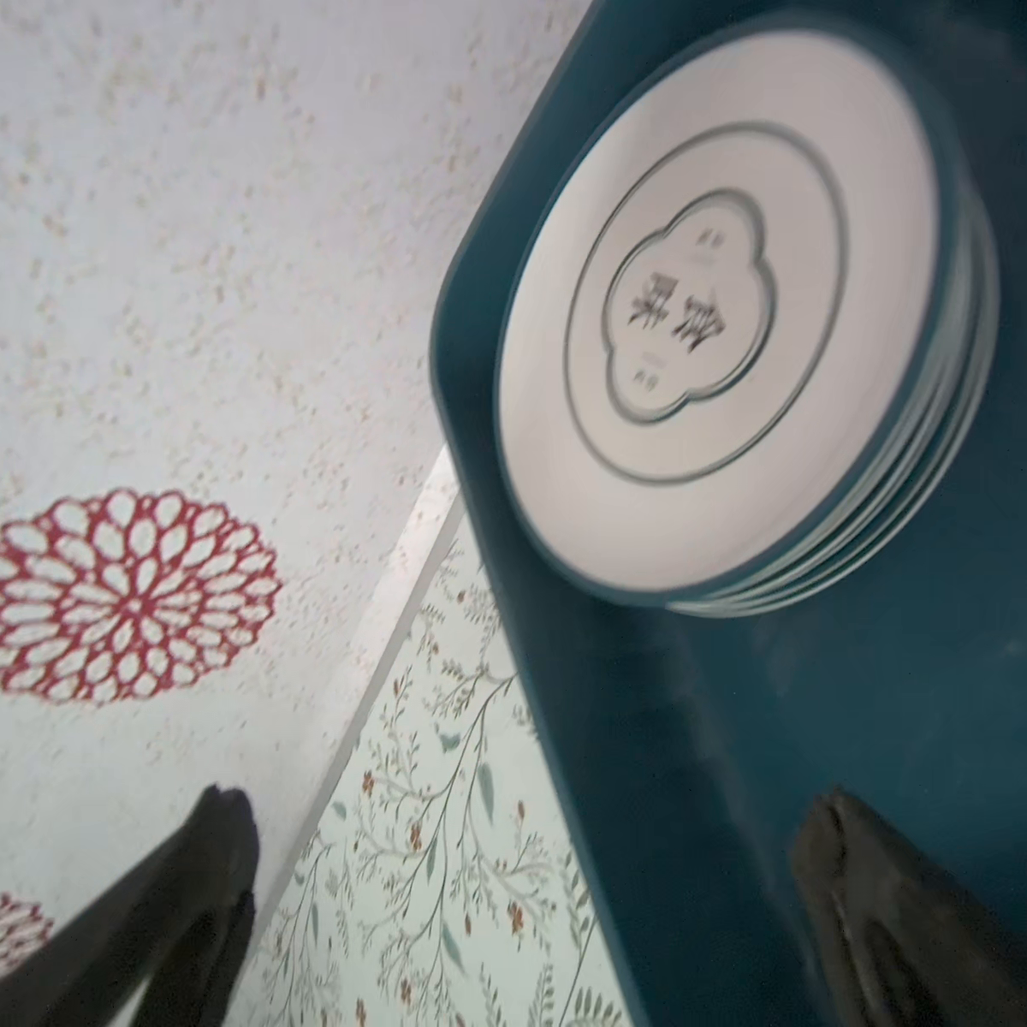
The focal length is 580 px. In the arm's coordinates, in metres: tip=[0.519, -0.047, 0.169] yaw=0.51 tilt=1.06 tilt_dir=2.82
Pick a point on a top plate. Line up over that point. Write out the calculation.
Top plate: pixel (719, 310)
Spot straight below the gripper: (879, 737)
Offset right in the picture ≈ -0.017 m
Offset up in the picture ≈ 0.133 m
Picture right, in the arm's axes = (cos(yaw), sin(yaw)) = (cos(0.51), sin(0.51)) = (0.873, 0.488)
Picture up, in the arm's axes = (-sin(yaw), cos(yaw)) = (-0.488, 0.873)
Move = offset right · picture right + offset up · picture up = -0.017 · (0.873, 0.488) + 0.133 · (-0.488, 0.873) = (-0.080, 0.108) m
Target = tip + move = (0.519, -0.047) + (-0.080, 0.108) = (0.439, 0.061) m
Length of the move = √((-0.080)² + 0.108²) = 0.134 m
Lined up to begin with (within 0.02 m)? 0.134 ≥ 0.02, so no
